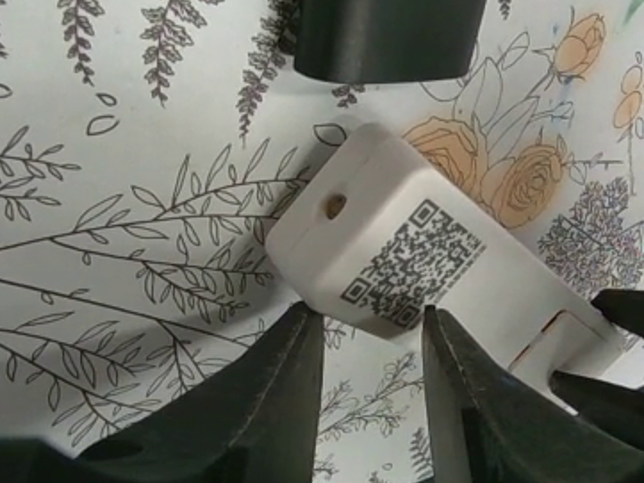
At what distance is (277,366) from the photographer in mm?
105

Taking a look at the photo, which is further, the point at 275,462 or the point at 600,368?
the point at 600,368

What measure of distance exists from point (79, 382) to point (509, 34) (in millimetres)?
118

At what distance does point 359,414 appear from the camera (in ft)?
0.655

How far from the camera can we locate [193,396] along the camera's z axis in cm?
9.5

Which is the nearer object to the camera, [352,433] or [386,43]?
[386,43]

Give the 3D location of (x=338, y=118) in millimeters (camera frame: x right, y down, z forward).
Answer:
(3, -25, 141)

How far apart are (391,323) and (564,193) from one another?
0.291 ft

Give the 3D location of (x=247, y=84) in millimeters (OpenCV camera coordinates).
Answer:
(-13, -28, 125)

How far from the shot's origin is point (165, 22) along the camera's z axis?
0.112m

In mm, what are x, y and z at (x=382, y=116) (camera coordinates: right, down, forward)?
(13, -26, 147)

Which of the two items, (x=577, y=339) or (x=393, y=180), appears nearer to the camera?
(x=393, y=180)

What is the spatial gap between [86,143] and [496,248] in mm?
87

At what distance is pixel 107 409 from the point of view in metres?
0.145

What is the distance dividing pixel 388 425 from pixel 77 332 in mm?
111

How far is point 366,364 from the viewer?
19.0 centimetres

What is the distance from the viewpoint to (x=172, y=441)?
0.078m

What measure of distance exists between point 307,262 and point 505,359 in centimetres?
8.3

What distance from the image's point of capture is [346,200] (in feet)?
0.426

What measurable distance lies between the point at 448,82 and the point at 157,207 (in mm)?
69

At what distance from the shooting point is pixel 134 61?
11.2 centimetres

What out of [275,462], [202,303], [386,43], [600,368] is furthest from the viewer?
[600,368]

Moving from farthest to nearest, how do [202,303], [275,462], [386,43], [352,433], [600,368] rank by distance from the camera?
[600,368] → [352,433] → [202,303] → [386,43] → [275,462]
